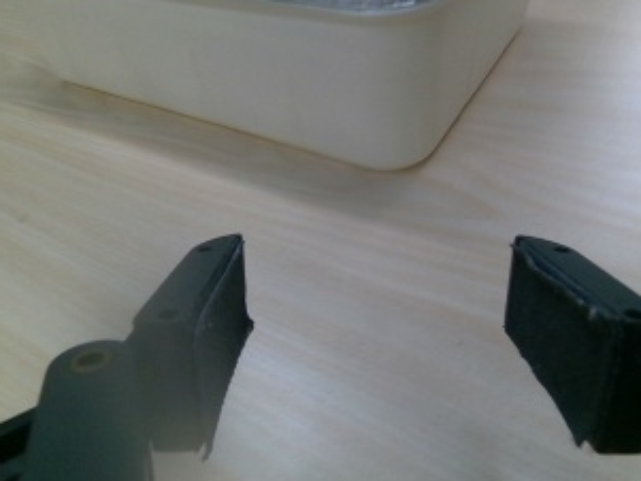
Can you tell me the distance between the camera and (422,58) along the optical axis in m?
0.168

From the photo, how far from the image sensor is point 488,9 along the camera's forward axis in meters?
0.206

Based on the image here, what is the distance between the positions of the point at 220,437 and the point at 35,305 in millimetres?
103

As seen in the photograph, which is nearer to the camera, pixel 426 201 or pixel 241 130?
pixel 426 201

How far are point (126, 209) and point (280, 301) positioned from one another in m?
0.099

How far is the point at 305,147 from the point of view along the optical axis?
0.224m

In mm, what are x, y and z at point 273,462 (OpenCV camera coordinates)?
(-14, 65, 136)

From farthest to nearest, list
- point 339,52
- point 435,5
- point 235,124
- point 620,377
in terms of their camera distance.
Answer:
point 235,124, point 339,52, point 435,5, point 620,377

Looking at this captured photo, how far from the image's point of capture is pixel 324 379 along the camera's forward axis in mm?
151

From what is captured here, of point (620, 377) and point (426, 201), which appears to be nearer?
point (620, 377)

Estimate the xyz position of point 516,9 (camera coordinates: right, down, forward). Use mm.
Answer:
(111, -131, 256)

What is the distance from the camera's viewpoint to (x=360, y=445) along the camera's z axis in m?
0.135

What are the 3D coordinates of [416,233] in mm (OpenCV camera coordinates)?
(39, -3, 187)

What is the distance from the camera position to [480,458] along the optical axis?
0.128 m

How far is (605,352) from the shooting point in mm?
67

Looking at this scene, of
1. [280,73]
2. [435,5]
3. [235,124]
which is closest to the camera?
[435,5]

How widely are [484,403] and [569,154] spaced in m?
0.130

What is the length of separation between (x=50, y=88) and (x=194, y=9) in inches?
7.36

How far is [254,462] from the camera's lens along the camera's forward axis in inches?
5.37

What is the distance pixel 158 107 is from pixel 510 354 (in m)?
0.239

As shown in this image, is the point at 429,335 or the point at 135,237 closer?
the point at 429,335

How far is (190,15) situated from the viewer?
0.652ft

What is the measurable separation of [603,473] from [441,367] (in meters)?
0.051
